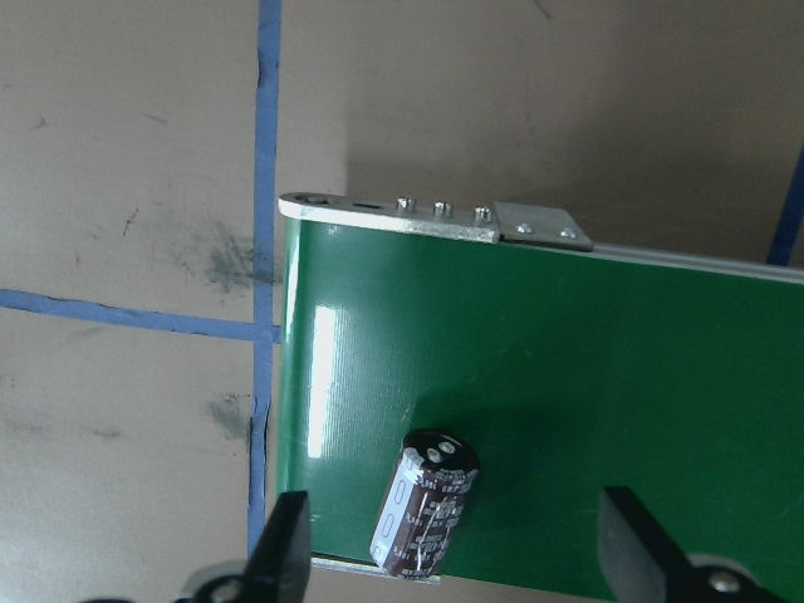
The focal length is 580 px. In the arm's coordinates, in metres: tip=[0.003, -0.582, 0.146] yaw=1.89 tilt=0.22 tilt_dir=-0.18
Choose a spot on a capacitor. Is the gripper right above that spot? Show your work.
Capacitor: at (436, 465)
Going straight down, the gripper lands at: (455, 397)
Offset right in the picture ≈ -0.008 m
Offset up in the picture ≈ -0.020 m
Picture right, in the arm's axes = (cos(yaw), sin(yaw)) = (cos(1.89), sin(1.89)) = (-0.314, 0.949)
Picture up, in the arm's axes = (-sin(yaw), cos(yaw)) = (-0.949, -0.314)
Move = offset right × picture right + offset up × picture up = -0.008 × (-0.314, 0.949) + (-0.020) × (-0.949, -0.314) = (0.021, -0.001) m
Target = tip + move = (0.003, -0.582) + (0.021, -0.001) = (0.024, -0.583) m
Distance to move = √(0.021² + (-0.001)²) = 0.021 m
Lined up (within 0.02 m)? 0.021 ≥ 0.02, so no
